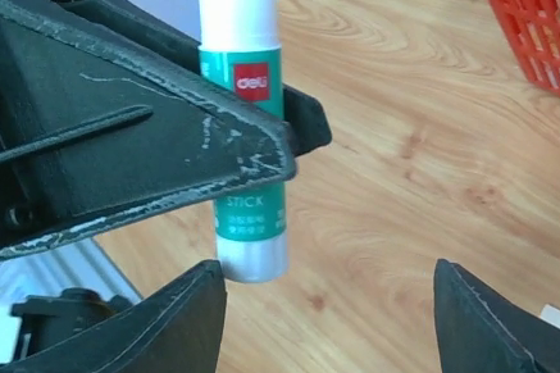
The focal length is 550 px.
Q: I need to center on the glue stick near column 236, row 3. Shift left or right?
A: left
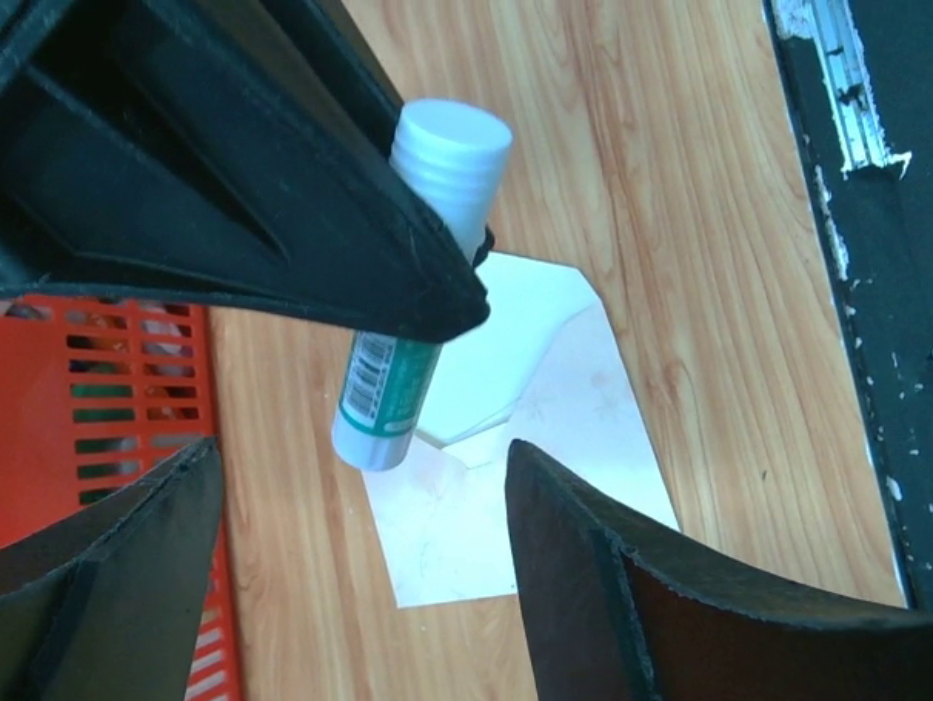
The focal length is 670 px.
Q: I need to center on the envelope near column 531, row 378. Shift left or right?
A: right
